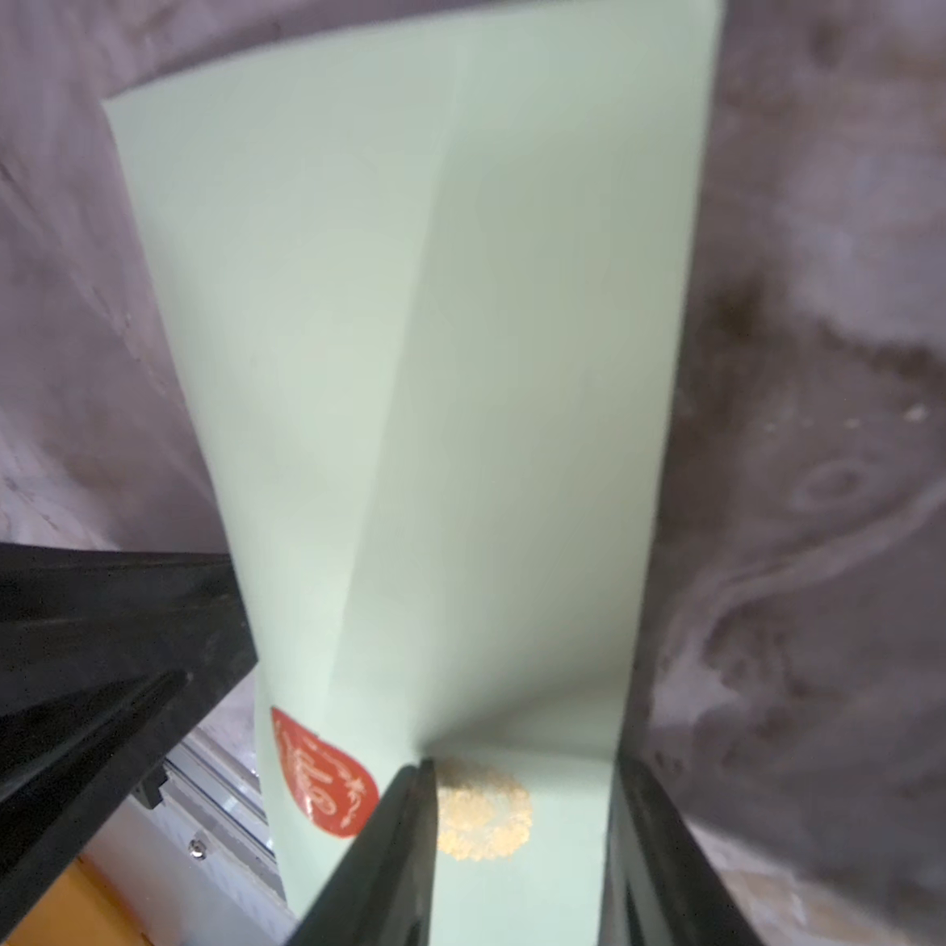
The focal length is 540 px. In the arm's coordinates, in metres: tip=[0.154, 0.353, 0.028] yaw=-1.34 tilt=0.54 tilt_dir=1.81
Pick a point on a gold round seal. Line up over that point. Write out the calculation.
Gold round seal: pixel (483, 809)
Where the gripper would land: (529, 786)
Gap right in the image ≈ -0.007 m
Gap up in the image ≈ -0.010 m
Image right, in the arm's axes = (cos(yaw), sin(yaw)) = (cos(-1.34), sin(-1.34)) = (0.229, -0.973)
Image up, in the arm's axes = (-sin(yaw), cos(yaw)) = (0.973, 0.229)
Move = gap right × image right + gap up × image up = -0.007 × (0.229, -0.973) + (-0.010) × (0.973, 0.229) = (-0.011, 0.005) m
Goal = tip + move = (0.154, 0.353) + (-0.011, 0.005) = (0.143, 0.358) m
Length of the move = √((-0.011)² + 0.005²) = 0.012 m
Lined up before the move (within 0.02 m)? 0.012 < 0.02, so yes
